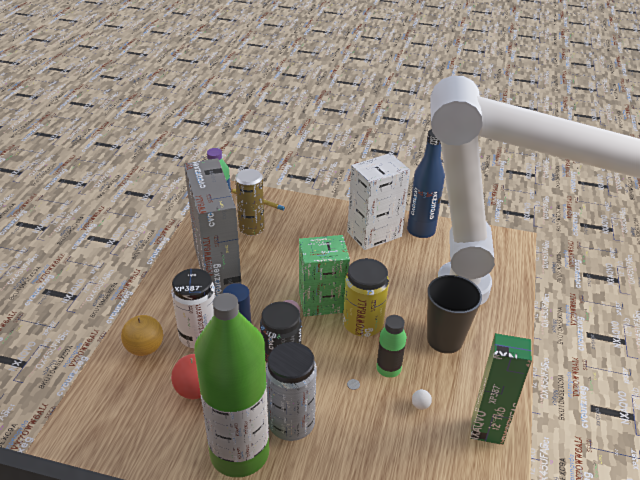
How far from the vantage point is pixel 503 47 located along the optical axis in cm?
383.0

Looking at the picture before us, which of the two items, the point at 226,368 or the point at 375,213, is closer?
the point at 226,368

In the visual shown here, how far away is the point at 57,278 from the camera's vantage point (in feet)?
7.587

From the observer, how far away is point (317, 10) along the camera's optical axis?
4189 millimetres

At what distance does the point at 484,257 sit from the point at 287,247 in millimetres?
399

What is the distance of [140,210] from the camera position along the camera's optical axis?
2.611m

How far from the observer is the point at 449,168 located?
1086 millimetres

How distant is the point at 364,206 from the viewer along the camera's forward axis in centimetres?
130.1

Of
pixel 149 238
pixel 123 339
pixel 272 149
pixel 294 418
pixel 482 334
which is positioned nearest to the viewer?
pixel 294 418

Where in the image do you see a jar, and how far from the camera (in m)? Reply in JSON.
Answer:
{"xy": [291, 391], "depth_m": 0.938}

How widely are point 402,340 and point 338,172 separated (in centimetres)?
182.5

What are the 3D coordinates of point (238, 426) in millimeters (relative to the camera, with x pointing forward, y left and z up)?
(894, 107, -245)

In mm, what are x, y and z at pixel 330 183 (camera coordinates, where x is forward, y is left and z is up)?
(2776, -43, 231)

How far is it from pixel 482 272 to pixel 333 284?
0.861 ft

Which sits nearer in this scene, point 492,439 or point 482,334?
point 492,439

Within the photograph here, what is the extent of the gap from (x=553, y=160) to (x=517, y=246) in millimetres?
1717

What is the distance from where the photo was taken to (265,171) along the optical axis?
2833 mm

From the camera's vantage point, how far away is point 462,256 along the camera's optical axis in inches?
46.18
